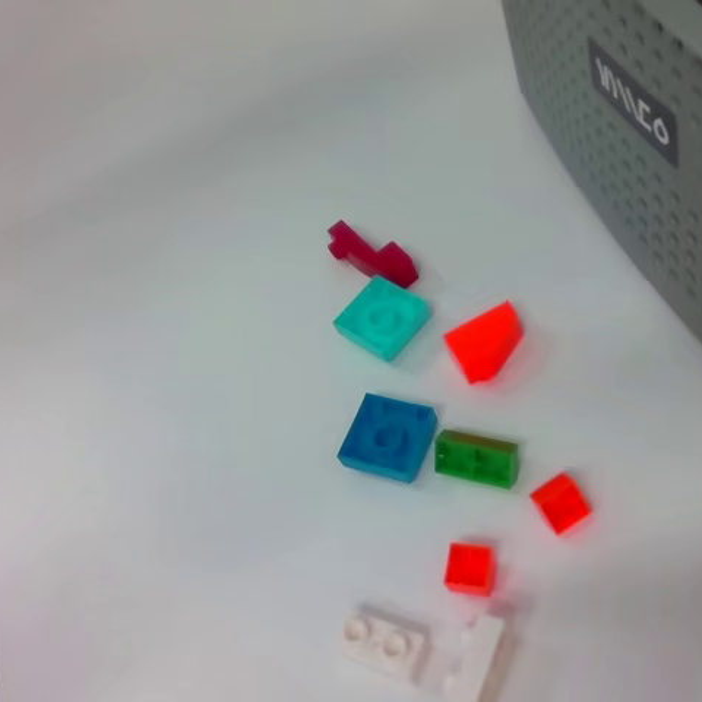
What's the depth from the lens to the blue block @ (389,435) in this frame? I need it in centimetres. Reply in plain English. The camera sees the blue block @ (389,435) at a depth of 36.0 centimetres.
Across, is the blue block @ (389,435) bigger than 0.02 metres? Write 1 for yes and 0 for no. 1
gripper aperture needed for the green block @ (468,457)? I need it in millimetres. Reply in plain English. The breadth of the green block @ (468,457) is about 18 millimetres.
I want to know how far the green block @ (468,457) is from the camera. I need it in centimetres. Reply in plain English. The z-distance from the camera to the green block @ (468,457) is 34.6 centimetres.
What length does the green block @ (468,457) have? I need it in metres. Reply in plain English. Along its longest axis, the green block @ (468,457) measures 0.034 metres.
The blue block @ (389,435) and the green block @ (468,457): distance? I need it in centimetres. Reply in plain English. The segment joining the blue block @ (389,435) and the green block @ (468,457) has a length of 3.5 centimetres.
